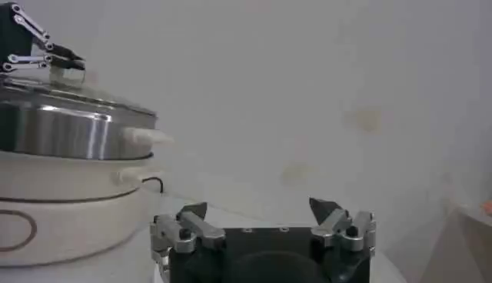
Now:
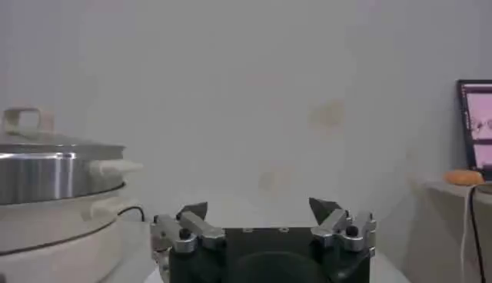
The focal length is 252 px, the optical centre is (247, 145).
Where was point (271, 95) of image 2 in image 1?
[310, 89]
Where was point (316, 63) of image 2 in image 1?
[363, 62]
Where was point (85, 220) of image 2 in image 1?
[114, 184]
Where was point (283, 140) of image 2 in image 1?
[314, 137]
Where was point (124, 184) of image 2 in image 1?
[151, 154]
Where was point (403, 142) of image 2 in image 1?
[442, 161]
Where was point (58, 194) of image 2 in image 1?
[90, 154]
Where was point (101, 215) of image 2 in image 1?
[127, 182]
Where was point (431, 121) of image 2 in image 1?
[480, 144]
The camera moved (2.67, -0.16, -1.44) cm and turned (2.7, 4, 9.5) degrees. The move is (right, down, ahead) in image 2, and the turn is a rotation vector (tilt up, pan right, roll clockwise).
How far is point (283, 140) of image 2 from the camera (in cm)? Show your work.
In image 1: (314, 137)
Lens distortion: small
Corrected for the turn = (314, 137) rotated by (-2.7, -4, -9.5) degrees = (294, 140)
Disparity in x = 294 - 283 = 11 px
Pixels from centre = 294 - 247 = 47 px
Depth = (focal length * move right - pixels from centre * move ahead) / disparity = (252 * 2.67 - 47 * (-1.44)) / 11 = (672.84 - (-67.68)) / 11 = 740.52 / 11 = 67.3 cm
